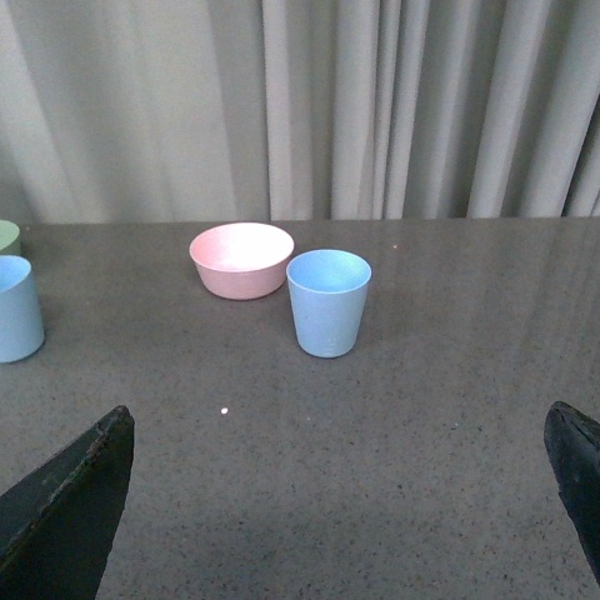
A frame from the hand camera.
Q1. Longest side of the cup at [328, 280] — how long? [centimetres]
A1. 10.5 cm.

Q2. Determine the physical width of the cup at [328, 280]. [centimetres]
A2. 6.5 cm.

